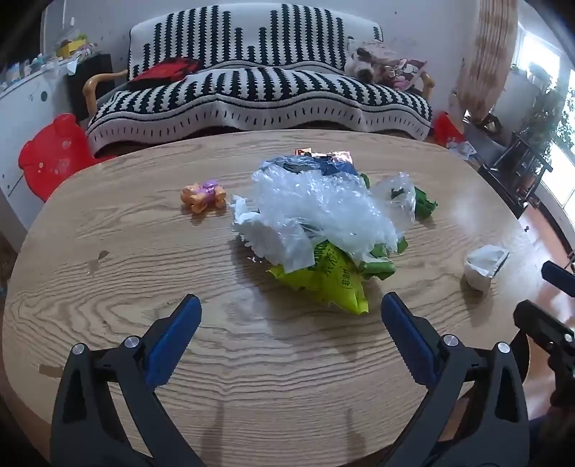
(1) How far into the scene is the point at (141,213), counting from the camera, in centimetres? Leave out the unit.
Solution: 26.2
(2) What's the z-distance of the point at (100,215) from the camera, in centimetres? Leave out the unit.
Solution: 25.3
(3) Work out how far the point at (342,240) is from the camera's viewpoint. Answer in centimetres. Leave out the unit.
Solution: 17.1
